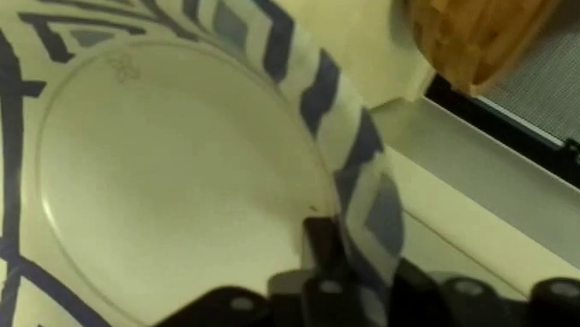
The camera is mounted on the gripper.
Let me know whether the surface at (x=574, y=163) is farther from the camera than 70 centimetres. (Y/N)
Y

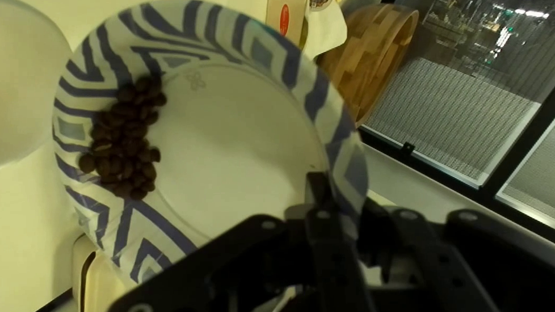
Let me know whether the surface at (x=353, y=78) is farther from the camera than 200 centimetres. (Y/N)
N

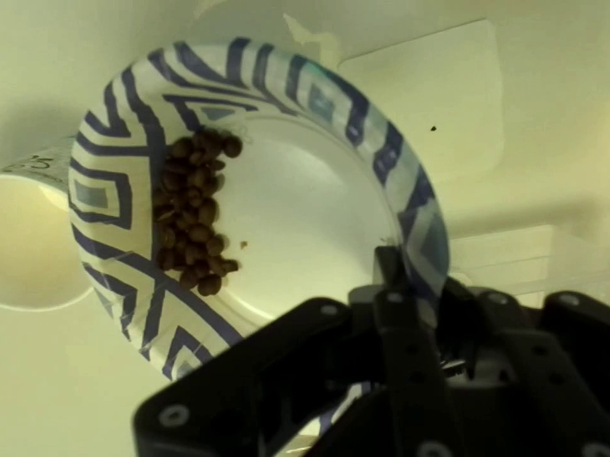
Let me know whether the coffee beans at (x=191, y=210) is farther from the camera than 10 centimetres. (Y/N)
Y

